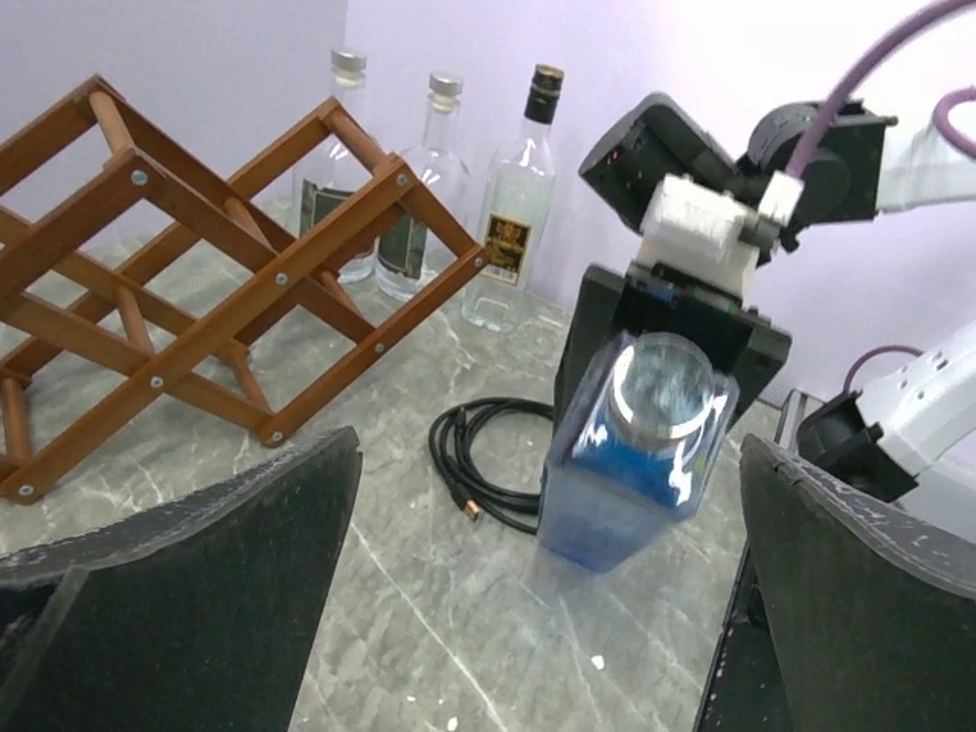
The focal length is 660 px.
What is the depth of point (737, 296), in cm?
32.8
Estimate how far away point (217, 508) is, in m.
0.10
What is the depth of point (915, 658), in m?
0.07
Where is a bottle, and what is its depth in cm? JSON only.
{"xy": [520, 174], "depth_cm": 65.5}
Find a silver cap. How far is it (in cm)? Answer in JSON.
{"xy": [444, 83], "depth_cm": 64.1}
